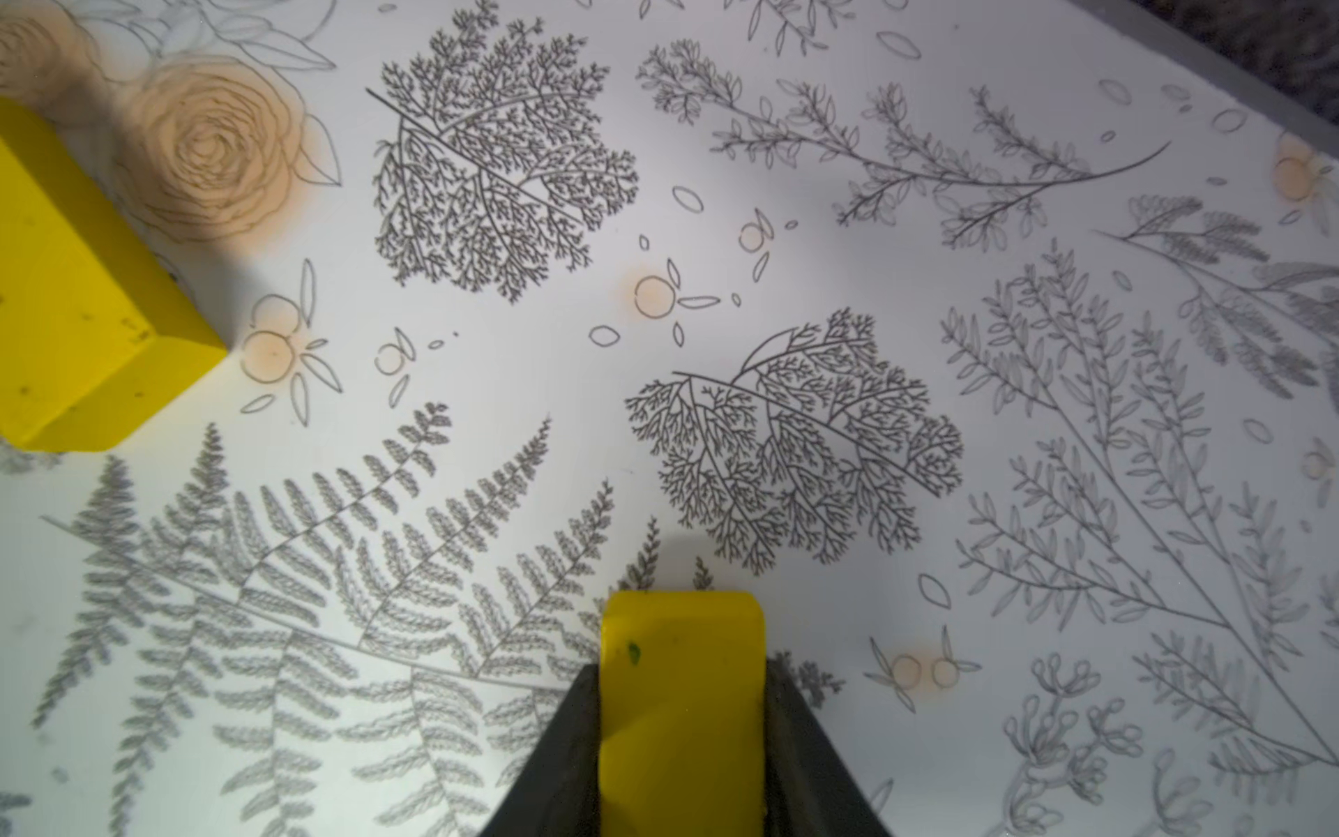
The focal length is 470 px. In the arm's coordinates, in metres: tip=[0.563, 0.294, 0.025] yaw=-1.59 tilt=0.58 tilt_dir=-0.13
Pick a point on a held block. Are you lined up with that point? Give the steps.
Held block: at (680, 739)
Going straight down, the gripper lands at: (678, 689)
Error right in the image ≈ -0.001 m
Error up in the image ≈ 0.000 m
Image right, in the arm's axes = (cos(yaw), sin(yaw)) = (cos(-1.59), sin(-1.59)) = (-0.019, -1.000)
Image up, in the arm's axes = (-sin(yaw), cos(yaw)) = (1.000, -0.019)
Move = error right × image right + error up × image up = -0.001 × (-0.019, -1.000) + 0.000 × (1.000, -0.019) = (0.000, 0.001) m
New position = tip + move = (0.563, 0.294) + (0.000, 0.001) = (0.563, 0.295) m
Distance to move = √(0.000² + 0.001²) = 0.001 m
Lined up (within 0.02 m)? 0.001 < 0.02, so yes
